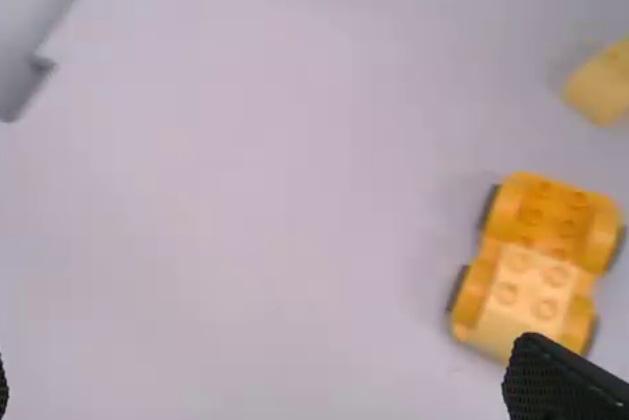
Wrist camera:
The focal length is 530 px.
How far am I from the car at column 554, row 236, measured at the fingertips, in mm?
Answer: 218 millimeters
How much does the wrist need to advance for the fingertips to be even with the small yellow plastic block at column 616, row 79, in mm?
Answer: 204 millimeters
Do we move right or left to line up with the small yellow plastic block at column 616, row 79?
Answer: Right
